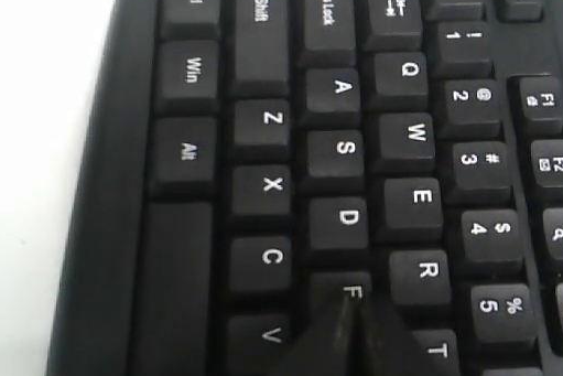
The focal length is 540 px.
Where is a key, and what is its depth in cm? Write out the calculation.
Position in the image: (188, 65)
Edge pixels: (159, 78), (217, 78)
Apparent span = 217 - 159 = 58 px
Actual span ≈ 1.6 cm
Distance = focal length * actual span / apparent span = 540 * 1.6 / 58 = 14.9 cm
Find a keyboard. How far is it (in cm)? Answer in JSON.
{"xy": [309, 132], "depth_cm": 14.3}
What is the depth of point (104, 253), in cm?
13.5
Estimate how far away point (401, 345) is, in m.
0.091
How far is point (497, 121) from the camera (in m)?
0.146
